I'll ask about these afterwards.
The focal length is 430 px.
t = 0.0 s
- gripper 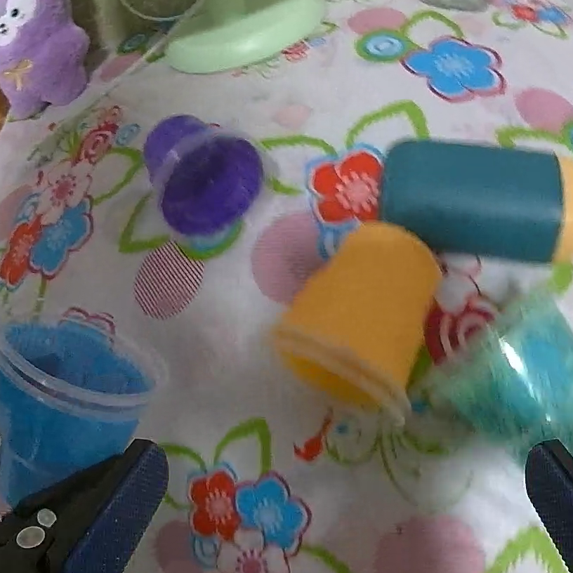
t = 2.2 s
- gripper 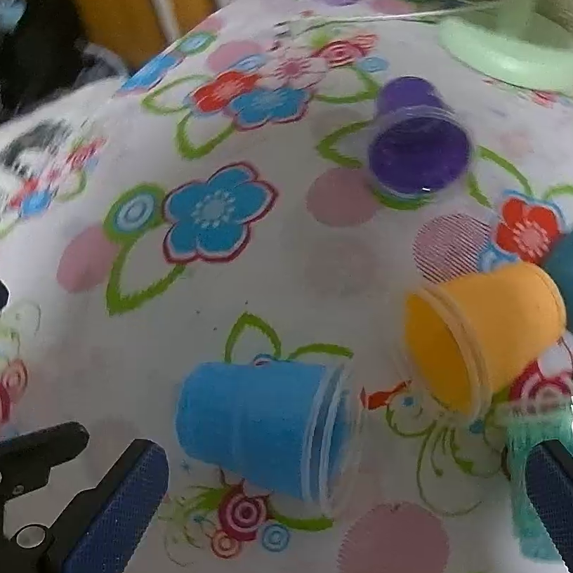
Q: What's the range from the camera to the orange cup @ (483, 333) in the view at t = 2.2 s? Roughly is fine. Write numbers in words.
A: Eighteen centimetres.
